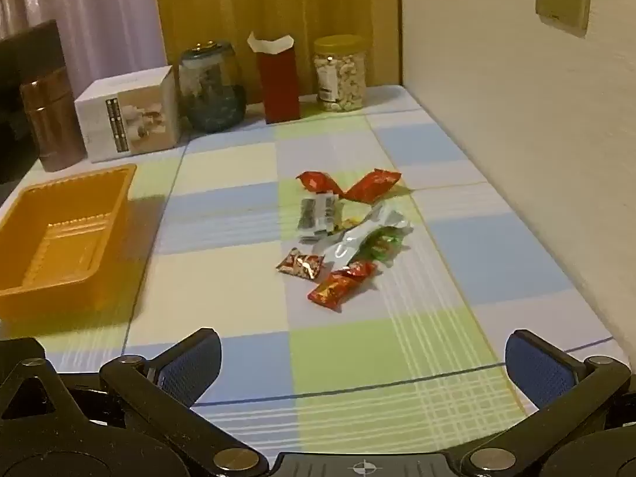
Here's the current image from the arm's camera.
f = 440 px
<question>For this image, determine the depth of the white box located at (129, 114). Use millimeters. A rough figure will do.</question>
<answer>704 millimeters.</answer>
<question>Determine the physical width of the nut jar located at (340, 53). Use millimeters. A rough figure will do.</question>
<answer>Around 95 millimeters across.</answer>
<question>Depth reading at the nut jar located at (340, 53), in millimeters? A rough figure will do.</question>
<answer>I'd say 776 millimeters.</answer>
